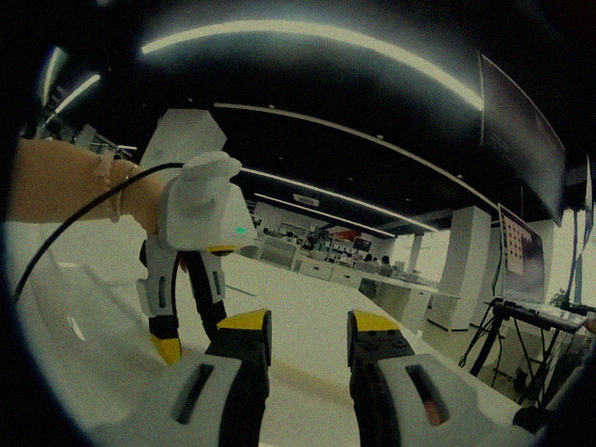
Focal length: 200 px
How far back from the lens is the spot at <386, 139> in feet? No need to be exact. Estimated at 8ft.
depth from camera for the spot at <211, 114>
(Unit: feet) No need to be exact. About 10ft from the camera.
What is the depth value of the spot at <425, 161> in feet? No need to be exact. The spot at <425, 161> sits about 9ft away.
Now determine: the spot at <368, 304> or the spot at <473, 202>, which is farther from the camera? The farther one is the spot at <473, 202>.
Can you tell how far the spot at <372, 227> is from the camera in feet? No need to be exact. The depth is 16ft.
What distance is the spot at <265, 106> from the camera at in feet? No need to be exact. Roughly 8ft from the viewpoint.
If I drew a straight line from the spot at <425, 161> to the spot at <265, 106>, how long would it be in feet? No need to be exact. I get 9ft.
